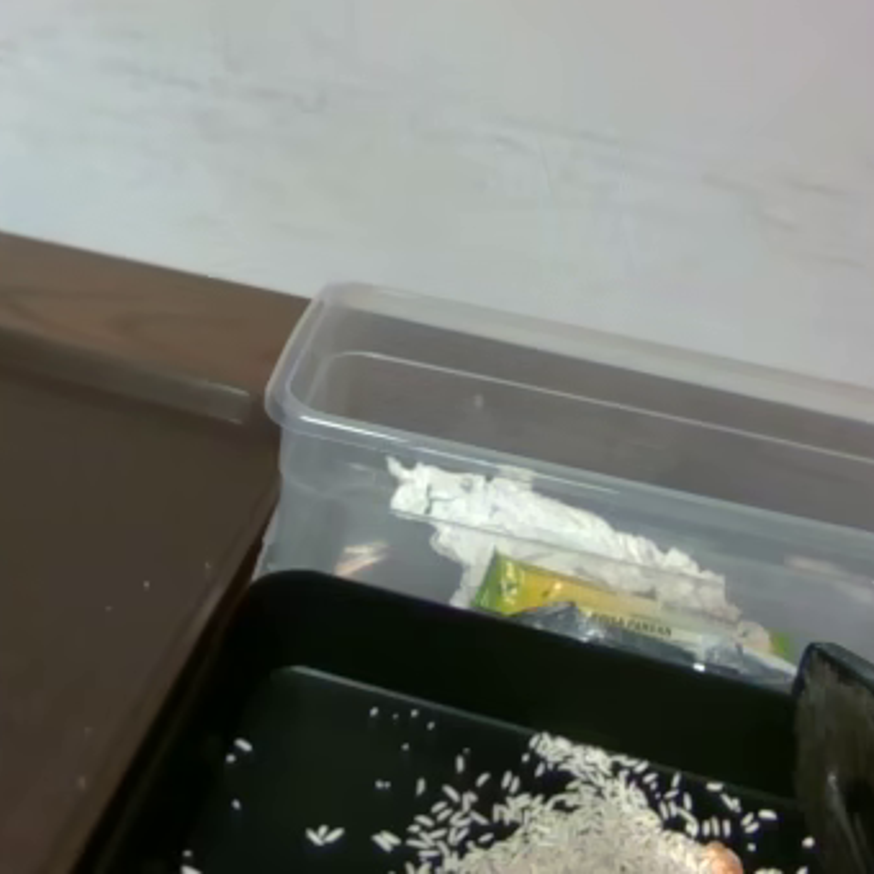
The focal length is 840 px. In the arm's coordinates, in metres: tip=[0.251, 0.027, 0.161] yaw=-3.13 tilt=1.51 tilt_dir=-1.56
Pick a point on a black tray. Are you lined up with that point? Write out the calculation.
Black tray: pixel (340, 651)
Where the gripper would land if lowered straight down: below the picture
Offset right in the picture: about 0.006 m
Offset up in the picture: about 0.166 m
Picture right, in the arm's axes = (cos(yaw), sin(yaw)) = (cos(-3.13), sin(-3.13)) = (-1.000, -0.012)
Picture up, in the arm's axes = (-sin(yaw), cos(yaw)) = (0.012, -1.000)
Move = offset right * picture right + offset up * picture up = 0.006 * (-1.000, -0.012) + 0.166 * (0.012, -1.000) = (-0.004, -0.166) m
Goal = tip + move = (0.251, 0.027) + (-0.004, -0.166) = (0.247, -0.139) m
Length of the move = sqrt((-0.004)^2 + (-0.166)^2) = 0.166 m
Lined up (within 0.02 m)? 0.166 >= 0.02, so no
